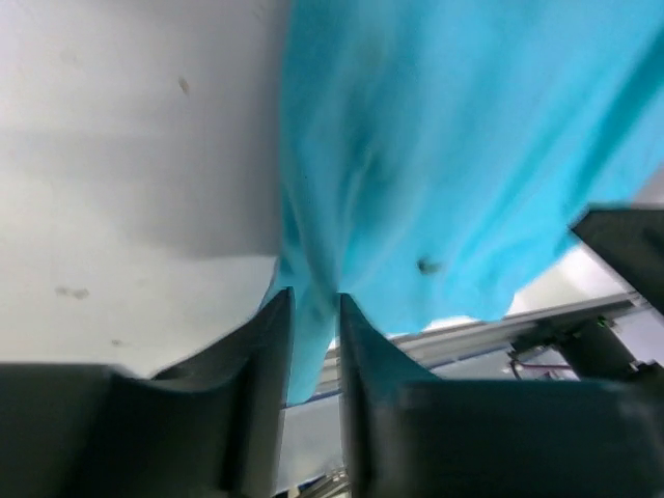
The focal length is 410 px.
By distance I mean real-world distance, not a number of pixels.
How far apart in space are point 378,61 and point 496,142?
0.225ft

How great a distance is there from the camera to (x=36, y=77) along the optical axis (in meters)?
0.083

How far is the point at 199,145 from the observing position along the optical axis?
0.110m

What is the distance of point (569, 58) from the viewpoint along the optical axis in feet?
0.449

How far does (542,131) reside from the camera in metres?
0.160

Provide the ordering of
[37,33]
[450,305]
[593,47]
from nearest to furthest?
[37,33], [593,47], [450,305]

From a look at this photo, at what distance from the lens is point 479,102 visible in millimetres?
136

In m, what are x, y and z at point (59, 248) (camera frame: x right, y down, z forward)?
(-0.081, -0.001, 0.120)

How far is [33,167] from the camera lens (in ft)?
0.321

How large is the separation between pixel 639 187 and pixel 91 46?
0.258 m

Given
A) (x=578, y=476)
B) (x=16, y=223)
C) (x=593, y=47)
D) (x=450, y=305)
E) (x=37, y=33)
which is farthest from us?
(x=450, y=305)

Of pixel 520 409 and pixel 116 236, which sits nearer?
pixel 520 409

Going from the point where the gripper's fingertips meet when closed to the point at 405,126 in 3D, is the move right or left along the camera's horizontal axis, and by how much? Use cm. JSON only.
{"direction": "right", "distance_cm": 3.0}

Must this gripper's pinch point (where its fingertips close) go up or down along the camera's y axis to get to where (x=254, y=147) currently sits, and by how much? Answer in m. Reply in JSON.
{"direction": "up", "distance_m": 0.048}

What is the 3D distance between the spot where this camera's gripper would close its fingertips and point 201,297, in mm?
50

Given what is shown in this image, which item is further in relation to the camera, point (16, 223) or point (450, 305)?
point (450, 305)

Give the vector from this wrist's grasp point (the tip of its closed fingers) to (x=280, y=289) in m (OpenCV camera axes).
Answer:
(-0.014, -0.002, 0.016)

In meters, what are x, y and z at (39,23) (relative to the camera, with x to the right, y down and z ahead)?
(-0.055, -0.043, 0.077)

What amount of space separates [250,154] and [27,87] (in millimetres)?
53

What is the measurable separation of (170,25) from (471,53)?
8.4cm

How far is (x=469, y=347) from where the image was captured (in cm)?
39.6

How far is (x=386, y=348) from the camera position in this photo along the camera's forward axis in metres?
0.093

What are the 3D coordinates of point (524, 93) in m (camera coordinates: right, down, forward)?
(0.068, -0.055, 0.141)

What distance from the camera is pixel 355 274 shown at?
0.607 ft

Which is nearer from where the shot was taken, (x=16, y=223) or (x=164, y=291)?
(x=16, y=223)

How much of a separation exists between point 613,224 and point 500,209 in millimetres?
65

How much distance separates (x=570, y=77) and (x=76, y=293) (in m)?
0.189
